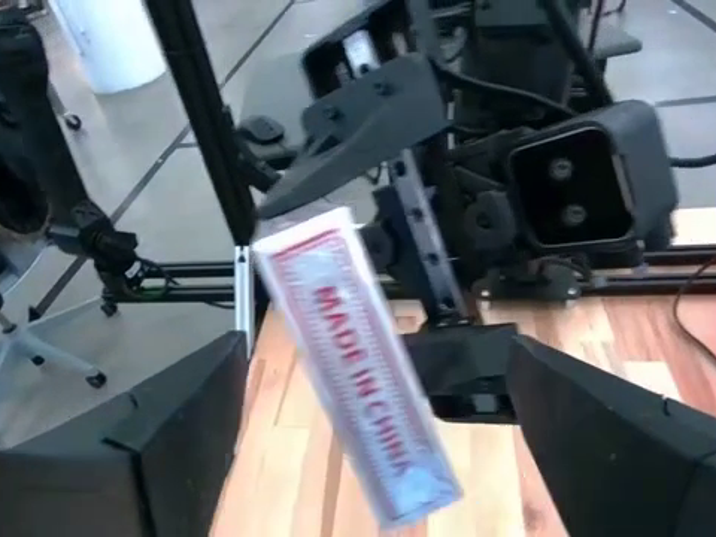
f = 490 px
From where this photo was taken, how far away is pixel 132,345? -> roughly 188 cm
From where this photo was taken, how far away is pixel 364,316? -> roughly 10 cm
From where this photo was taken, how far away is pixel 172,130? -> roughly 331 cm
